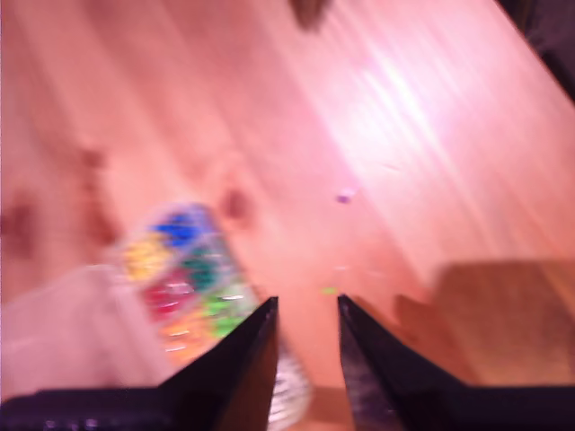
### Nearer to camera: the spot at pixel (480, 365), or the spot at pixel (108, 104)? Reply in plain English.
The spot at pixel (480, 365) is nearer the lens.

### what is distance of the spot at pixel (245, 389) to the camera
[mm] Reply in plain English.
Roughly 89 mm from the viewpoint.

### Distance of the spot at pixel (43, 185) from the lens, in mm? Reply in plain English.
Maybe 275 mm.

